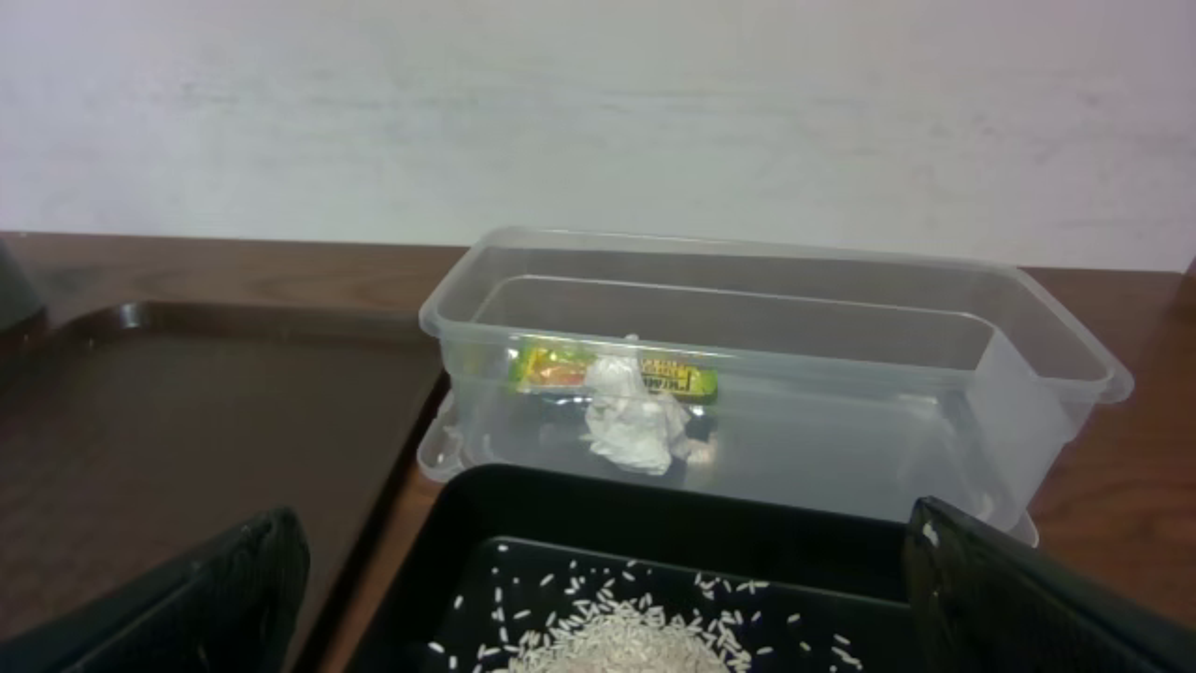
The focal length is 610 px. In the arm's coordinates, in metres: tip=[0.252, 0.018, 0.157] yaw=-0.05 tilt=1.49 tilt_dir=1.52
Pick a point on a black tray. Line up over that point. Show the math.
Black tray: pixel (563, 520)
Where the gripper would land: below the image
Gap right in the image: about -0.016 m
Gap up in the image: about 0.141 m
Image right, in the arm's axes = (cos(yaw), sin(yaw)) = (cos(-0.05), sin(-0.05)) = (0.999, -0.050)
Image up, in the arm's axes = (-sin(yaw), cos(yaw)) = (0.050, 0.999)
Move = gap right * image right + gap up * image up = -0.016 * (0.999, -0.050) + 0.141 * (0.050, 0.999) = (-0.009, 0.142) m
Target = tip + move = (0.252, 0.018) + (-0.009, 0.142) = (0.243, 0.160) m
Distance to move = sqrt((-0.009)^2 + 0.142^2) = 0.142 m
Already lined up (within 0.02 m)? 0.142 >= 0.02, so no
